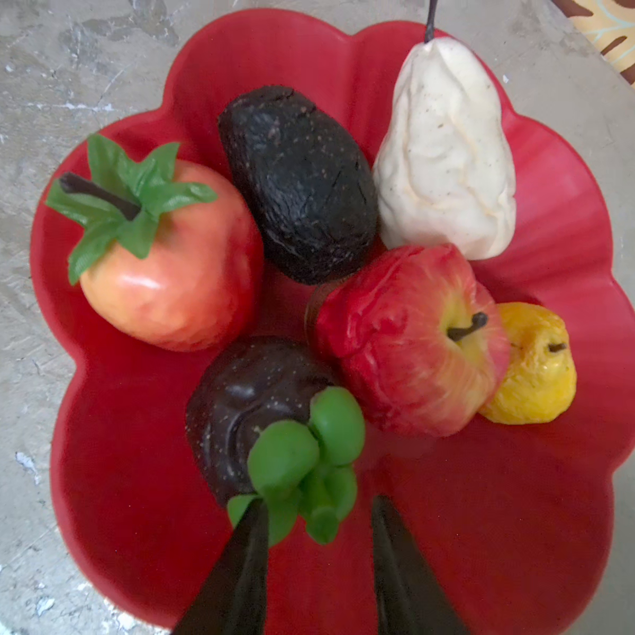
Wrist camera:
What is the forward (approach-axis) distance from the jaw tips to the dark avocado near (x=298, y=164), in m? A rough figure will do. It's 0.08 m.
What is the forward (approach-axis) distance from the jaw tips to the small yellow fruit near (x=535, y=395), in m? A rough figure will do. It's 0.06 m.
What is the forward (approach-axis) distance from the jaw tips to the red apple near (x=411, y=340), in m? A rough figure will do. It's 0.04 m.
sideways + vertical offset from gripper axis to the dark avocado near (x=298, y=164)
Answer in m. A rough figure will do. Move the gripper 0.01 m left and 0.07 m up.
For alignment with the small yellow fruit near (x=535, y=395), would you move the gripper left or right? Confirmed: right.
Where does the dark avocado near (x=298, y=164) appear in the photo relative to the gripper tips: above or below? The dark avocado near (x=298, y=164) appears above the gripper tips in the photo.
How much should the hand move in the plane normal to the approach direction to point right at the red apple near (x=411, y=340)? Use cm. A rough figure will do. To center the red apple near (x=411, y=340) on the tool axis, the gripper moves 3 cm right and 3 cm up.
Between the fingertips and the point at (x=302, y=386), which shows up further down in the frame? In the frame, the fingertips appear further down.
